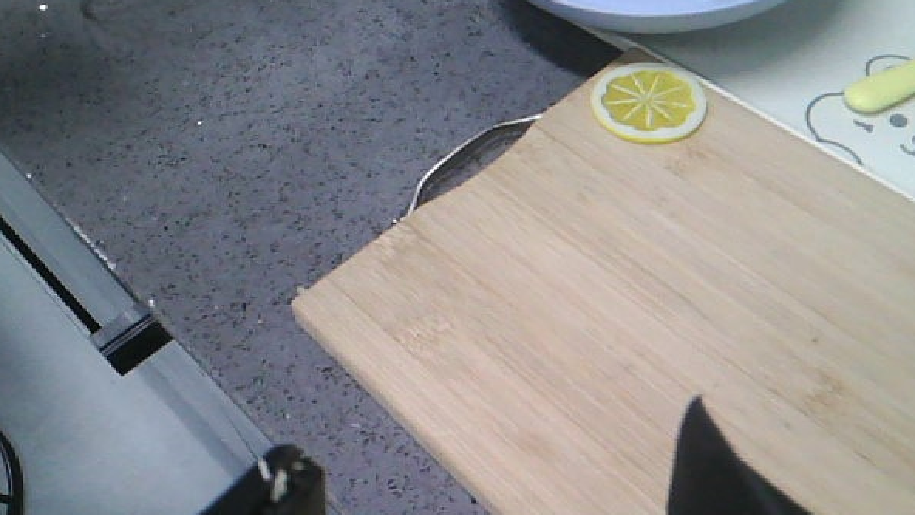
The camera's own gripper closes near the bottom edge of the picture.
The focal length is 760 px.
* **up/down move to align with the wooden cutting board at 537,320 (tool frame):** Down by 2 inches.
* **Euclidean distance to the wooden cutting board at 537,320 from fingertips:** 8 inches.
